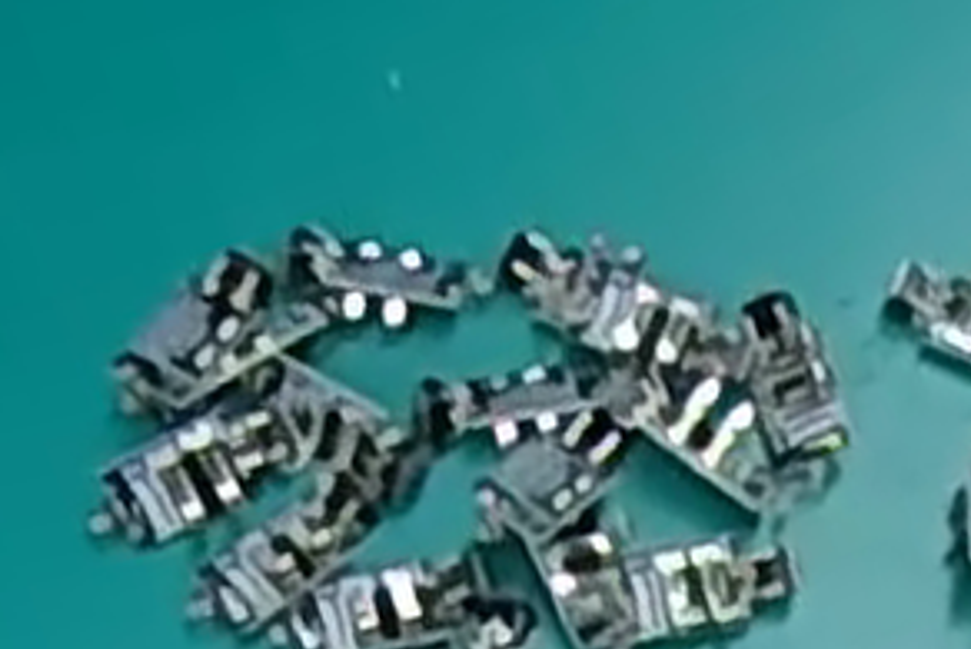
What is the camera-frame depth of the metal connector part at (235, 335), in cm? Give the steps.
Edges: (125, 410), (307, 301)
True size across the view ≈ 2.7 cm
Size in pixels = √((307 - 125)² + (410 - 301)²) = 212 px
Focal length ≈ 2470 px
Distance = focal length × true size / size in pixels = 2470 × 2.7 / 212 = 31.5 cm
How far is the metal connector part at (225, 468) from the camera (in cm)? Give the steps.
Edges: (87, 529), (334, 407)
True size across the view ≈ 3.4 cm
Size in pixels = √((334 - 87)² + (529 - 407)²) = 275 px
Distance = focal length × true size / size in pixels = 2470 × 3.4 / 275 = 30.5 cm
